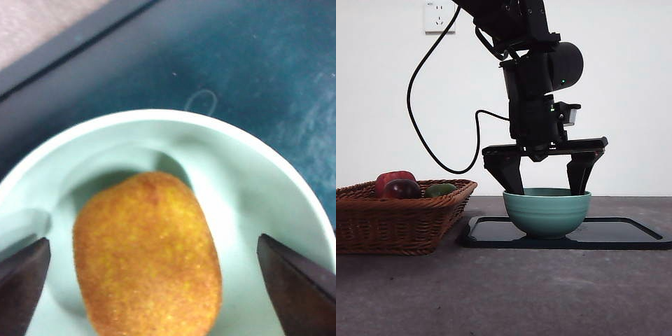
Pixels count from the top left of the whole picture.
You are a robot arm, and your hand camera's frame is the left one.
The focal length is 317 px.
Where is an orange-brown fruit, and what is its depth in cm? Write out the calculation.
Pixel: (146, 259)
Edges: (74, 253), (216, 253)
Apparent span = 216 − 74 = 142 px
Real span ≈ 5.3 cm
Depth = focal length × real span ÷ apparent span = 317 × 5.3 ÷ 142 = 11.8 cm
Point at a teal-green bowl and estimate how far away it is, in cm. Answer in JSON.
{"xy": [262, 190], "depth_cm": 12.4}
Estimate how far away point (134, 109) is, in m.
0.162
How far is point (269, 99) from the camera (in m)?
0.163
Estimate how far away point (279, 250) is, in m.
0.106
